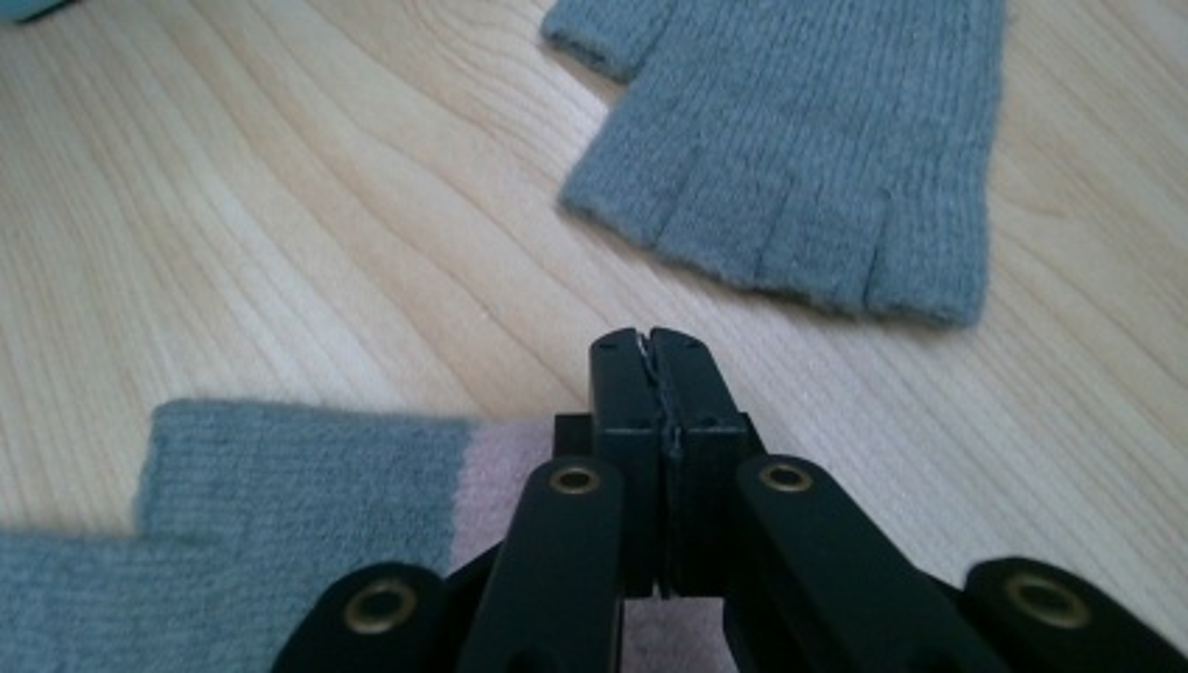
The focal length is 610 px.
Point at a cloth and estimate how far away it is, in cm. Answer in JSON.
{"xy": [780, 164], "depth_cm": 13.4}
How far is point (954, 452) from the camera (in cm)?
12.6
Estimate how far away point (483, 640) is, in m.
0.048
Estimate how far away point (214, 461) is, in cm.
12.1
